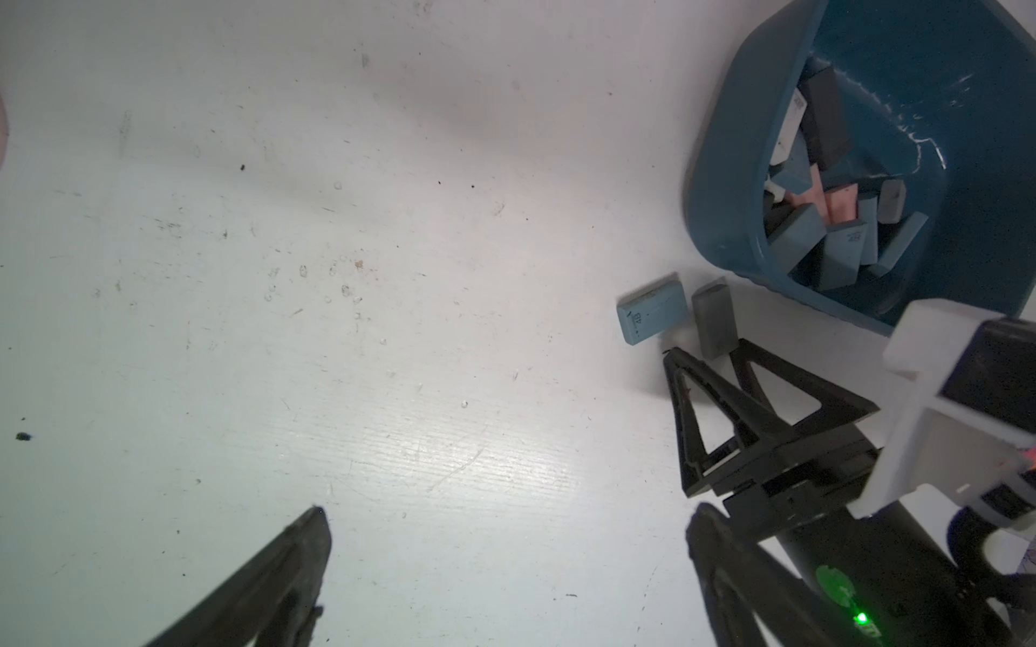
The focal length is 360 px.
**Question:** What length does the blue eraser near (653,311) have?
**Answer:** About 48 millimeters

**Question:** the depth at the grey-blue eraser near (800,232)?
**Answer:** About 237 millimeters

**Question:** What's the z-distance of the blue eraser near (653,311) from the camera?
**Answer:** About 234 millimeters

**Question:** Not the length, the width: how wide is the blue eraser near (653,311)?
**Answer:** About 27 millimeters

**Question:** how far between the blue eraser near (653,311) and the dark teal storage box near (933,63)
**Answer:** About 214 millimeters

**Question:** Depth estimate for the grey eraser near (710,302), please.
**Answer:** About 251 millimeters

